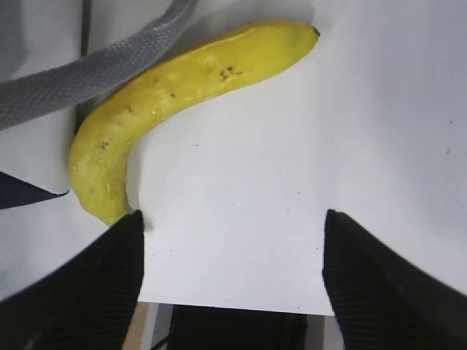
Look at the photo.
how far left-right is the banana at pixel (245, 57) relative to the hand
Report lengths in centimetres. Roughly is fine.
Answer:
1 centimetre to the right
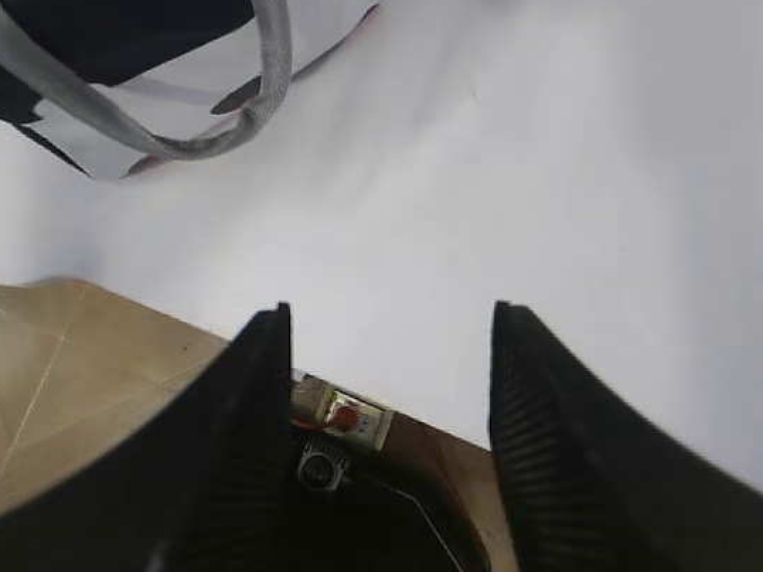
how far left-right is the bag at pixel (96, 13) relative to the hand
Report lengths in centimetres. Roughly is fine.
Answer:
11 centimetres to the left
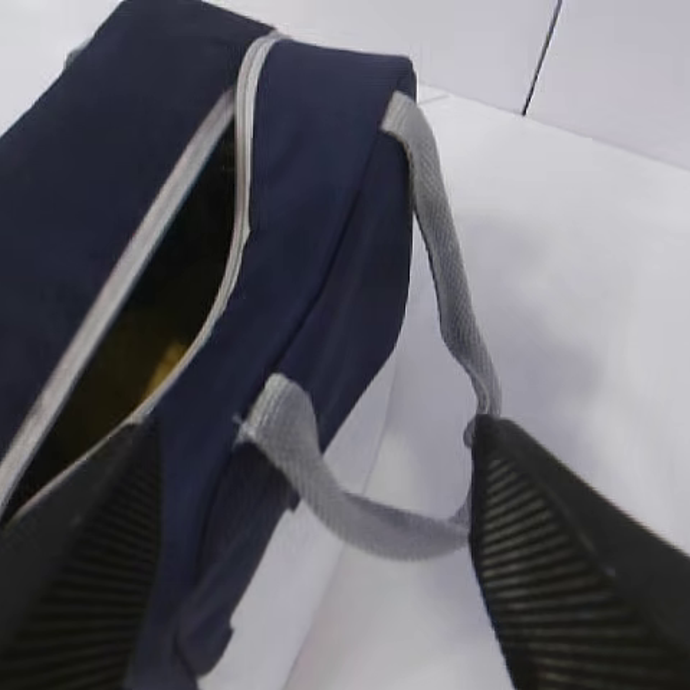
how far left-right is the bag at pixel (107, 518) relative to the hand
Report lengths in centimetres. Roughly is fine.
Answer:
3 centimetres to the left
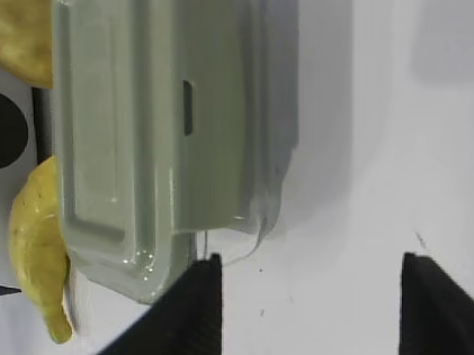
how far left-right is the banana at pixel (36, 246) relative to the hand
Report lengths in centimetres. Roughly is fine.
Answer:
18 centimetres to the left
